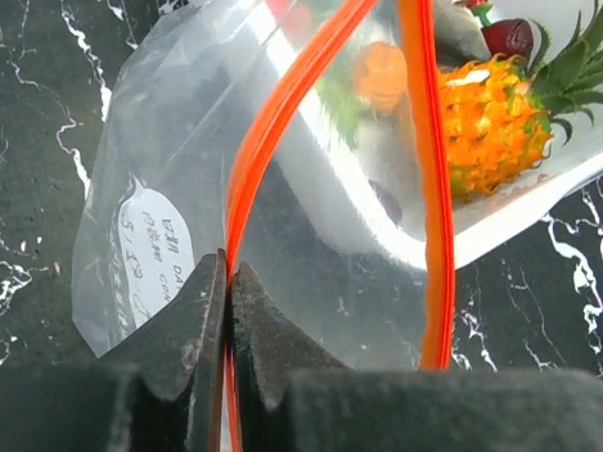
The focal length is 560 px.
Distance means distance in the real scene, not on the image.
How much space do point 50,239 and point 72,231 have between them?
0.053 ft

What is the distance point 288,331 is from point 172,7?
0.419 m

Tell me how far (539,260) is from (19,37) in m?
0.469

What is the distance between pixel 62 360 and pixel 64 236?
0.087 meters

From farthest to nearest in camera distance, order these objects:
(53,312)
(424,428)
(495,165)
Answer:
(495,165)
(53,312)
(424,428)

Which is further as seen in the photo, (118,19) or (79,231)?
(118,19)

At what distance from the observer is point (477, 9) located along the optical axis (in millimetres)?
501

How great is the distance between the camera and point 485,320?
47.9cm

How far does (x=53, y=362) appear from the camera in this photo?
37.1 cm

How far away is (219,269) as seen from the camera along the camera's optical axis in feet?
0.431

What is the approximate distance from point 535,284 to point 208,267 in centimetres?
42.9

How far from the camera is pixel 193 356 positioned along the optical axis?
8.4 centimetres

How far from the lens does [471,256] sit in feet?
1.041

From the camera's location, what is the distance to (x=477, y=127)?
1.285 ft

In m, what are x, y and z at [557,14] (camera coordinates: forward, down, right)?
(0.485, -0.179, 0.214)

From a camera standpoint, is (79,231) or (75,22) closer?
(79,231)

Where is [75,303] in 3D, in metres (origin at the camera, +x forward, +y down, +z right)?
(0.365, 0.053, -0.154)

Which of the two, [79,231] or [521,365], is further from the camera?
[521,365]

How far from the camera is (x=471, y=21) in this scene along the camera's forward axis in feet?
1.568

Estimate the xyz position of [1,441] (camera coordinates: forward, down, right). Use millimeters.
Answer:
(31, 13, -17)

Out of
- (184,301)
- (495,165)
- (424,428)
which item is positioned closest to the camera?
(424,428)

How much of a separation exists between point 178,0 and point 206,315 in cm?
41.5

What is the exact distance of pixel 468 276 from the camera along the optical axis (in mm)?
482
